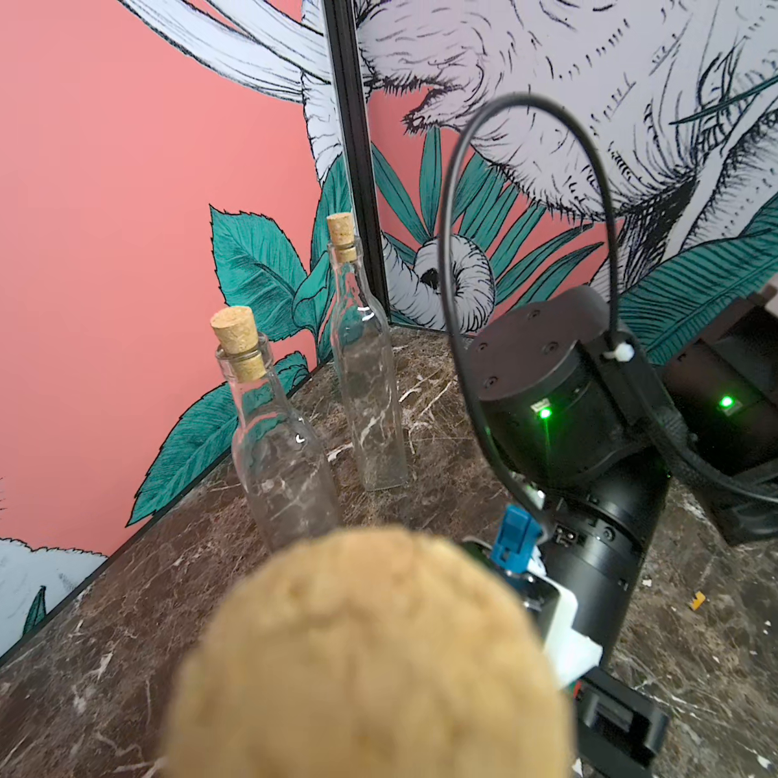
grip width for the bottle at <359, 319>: 2.1 inches
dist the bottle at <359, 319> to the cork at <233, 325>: 6.8 inches
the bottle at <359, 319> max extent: 10.7 inches
